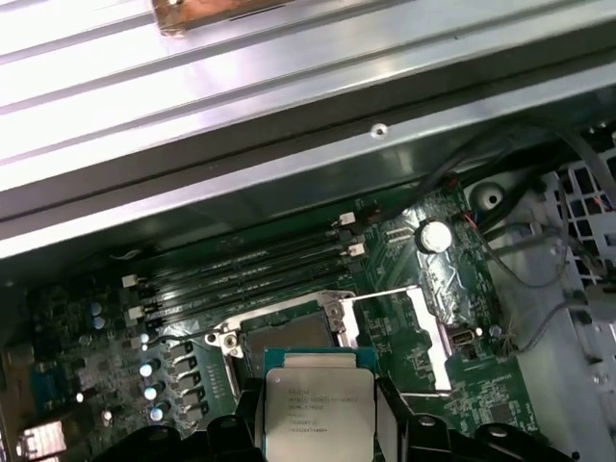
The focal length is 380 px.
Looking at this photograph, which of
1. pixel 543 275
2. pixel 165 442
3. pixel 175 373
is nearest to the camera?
pixel 165 442

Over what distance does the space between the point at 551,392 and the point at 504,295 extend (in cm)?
7.4

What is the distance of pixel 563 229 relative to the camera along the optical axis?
261mm

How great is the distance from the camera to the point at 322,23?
0.291m

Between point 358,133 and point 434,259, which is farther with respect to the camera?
point 434,259

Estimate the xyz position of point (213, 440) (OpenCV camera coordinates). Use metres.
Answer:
(-0.025, 0.054, 0.099)

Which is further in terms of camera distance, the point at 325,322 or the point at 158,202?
the point at 325,322

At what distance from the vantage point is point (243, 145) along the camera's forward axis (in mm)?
108

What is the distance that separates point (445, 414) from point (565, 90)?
21.1cm

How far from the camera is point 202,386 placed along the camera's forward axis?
0.248 meters

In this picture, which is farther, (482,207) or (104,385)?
(482,207)

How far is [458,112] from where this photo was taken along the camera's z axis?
0.109 m

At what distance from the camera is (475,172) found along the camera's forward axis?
27.4 centimetres

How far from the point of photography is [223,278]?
25.2cm

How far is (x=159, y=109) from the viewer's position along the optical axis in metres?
0.287

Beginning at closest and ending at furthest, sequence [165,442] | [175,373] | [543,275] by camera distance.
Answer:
[165,442] → [175,373] → [543,275]

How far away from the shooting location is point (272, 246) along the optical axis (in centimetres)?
25.3

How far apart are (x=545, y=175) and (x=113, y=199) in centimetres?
27.6

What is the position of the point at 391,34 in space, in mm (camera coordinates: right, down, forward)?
(64, -156, 292)

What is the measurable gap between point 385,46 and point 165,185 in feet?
0.809

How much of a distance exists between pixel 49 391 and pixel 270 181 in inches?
9.23

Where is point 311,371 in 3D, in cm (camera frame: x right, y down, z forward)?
(0.1, 5.1, 14.4)

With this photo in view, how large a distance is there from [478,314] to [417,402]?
0.071 m
